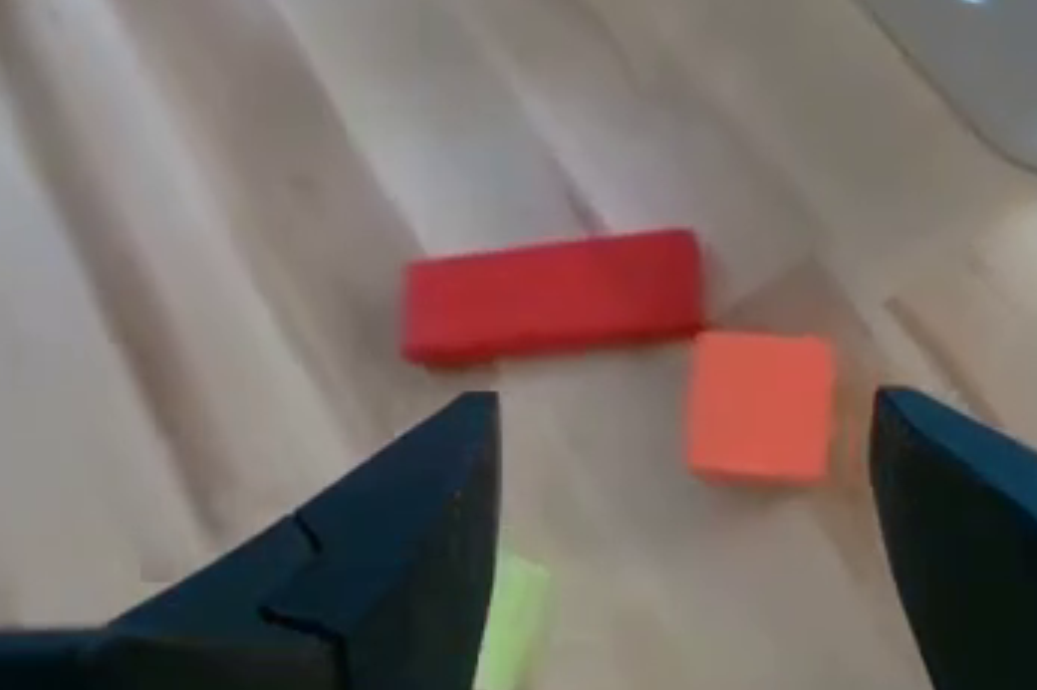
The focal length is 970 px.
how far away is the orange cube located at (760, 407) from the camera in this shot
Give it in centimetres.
Around 20.7 cm.
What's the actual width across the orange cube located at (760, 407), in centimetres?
Around 3.1 cm.
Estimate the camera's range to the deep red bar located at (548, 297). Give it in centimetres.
Around 24.0 cm.
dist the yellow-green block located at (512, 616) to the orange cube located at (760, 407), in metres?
Around 0.077 m.
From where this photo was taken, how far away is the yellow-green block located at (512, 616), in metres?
Around 0.225 m.
